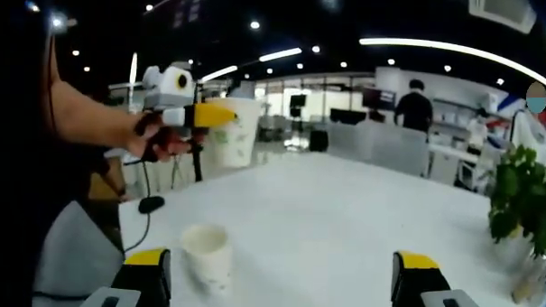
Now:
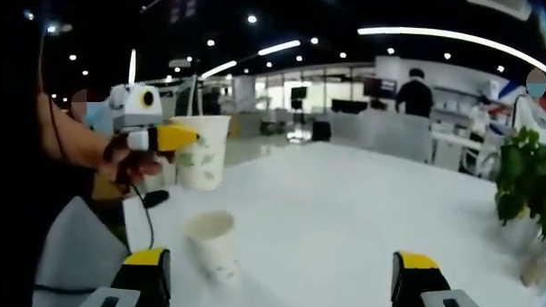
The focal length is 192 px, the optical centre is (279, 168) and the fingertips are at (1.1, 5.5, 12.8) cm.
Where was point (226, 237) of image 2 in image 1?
[219, 252]
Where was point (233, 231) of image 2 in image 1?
[226, 247]
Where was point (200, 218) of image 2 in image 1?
[194, 231]
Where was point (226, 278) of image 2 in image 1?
[218, 290]
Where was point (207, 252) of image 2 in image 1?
[200, 266]
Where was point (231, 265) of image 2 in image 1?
[224, 278]
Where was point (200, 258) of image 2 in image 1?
[194, 271]
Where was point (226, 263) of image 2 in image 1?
[218, 276]
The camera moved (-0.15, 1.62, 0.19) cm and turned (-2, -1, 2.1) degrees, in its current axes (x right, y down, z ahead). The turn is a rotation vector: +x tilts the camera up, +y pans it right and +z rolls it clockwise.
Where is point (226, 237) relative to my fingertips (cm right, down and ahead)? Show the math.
Same point in image 1: (219, 252)
Lens distortion: too large to triangulate
Estimated depth ≈ 22.7 cm
Right of the camera ≈ -6.7 cm
Down from the camera ≈ 8.7 cm
From the fingertips = (right, down, depth) - fingertips = (-6.7, 8.7, 22.7) - (1.1, 5.5, 12.8) = (-7.8, 3.2, 9.9) cm
Would the fingertips close on that exact spot? no
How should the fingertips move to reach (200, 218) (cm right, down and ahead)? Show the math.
Same point in image 1: (194, 231)
Lens distortion: too large to triangulate
Estimated depth ≈ 26.4 cm
Right of the camera ≈ -11.8 cm
Down from the camera ≈ 7.4 cm
From the fingertips = (right, down, depth) - fingertips = (-11.8, 7.4, 26.4) - (1.1, 5.5, 12.8) = (-12.9, 1.9, 13.6) cm
Would the fingertips close on that exact spot? no
